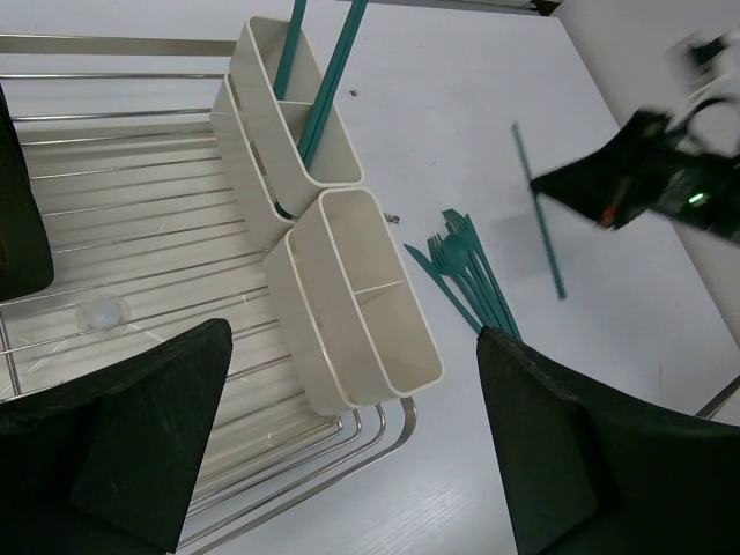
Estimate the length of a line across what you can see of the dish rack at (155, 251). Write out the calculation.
Actual size ≈ 37.1 cm
Opposite edges: (27, 36), (266, 521)
Apparent size = √((266 − 27)² + (521 − 36)²) = 541 px
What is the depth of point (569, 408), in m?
0.081
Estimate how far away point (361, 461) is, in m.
0.406
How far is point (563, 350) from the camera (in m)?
0.565
